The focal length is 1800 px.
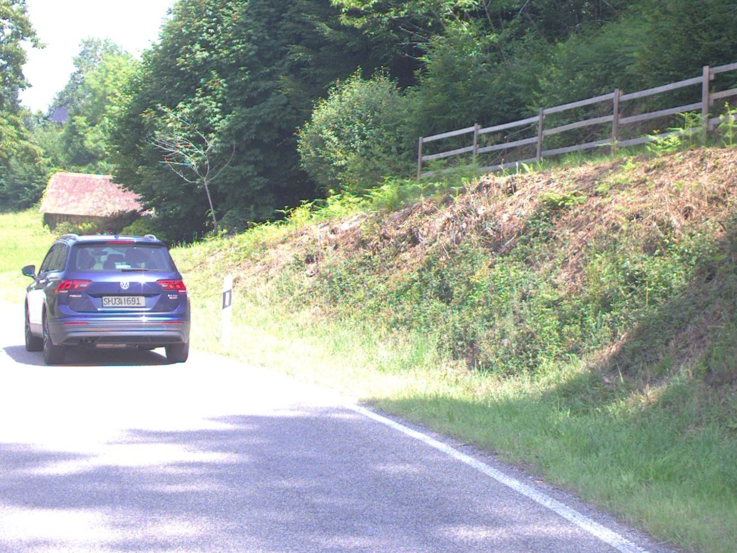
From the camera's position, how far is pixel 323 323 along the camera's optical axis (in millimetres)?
31128

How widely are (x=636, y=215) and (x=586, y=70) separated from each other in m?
15.1

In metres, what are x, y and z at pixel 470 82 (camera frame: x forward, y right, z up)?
(40.86, 2.30, 4.35)

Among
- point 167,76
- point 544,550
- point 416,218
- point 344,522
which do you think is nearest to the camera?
point 544,550

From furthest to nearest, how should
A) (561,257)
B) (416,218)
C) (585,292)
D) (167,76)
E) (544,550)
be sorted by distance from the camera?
(167,76) → (416,218) → (561,257) → (585,292) → (544,550)

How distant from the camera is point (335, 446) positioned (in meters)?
13.7

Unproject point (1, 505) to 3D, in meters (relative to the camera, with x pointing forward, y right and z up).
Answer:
(10.76, -2.19, -1.36)

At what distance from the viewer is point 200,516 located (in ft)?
33.3

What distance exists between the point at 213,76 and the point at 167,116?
74.0 inches

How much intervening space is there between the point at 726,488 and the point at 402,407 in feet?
19.6

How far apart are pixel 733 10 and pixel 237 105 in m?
24.8

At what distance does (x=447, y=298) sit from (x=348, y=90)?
23.2 m

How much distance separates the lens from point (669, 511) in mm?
9733

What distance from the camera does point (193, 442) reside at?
14.1 metres

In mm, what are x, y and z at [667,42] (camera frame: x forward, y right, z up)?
(32216, 5329, 4133)

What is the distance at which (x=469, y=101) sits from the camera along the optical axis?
4071 centimetres

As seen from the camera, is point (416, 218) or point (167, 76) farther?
point (167, 76)

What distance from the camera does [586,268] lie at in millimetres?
22973

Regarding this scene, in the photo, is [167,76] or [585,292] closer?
[585,292]

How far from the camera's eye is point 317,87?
4906cm

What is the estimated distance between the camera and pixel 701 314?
17676 millimetres

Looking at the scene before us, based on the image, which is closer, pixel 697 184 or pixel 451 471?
pixel 451 471

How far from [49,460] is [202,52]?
4115 centimetres
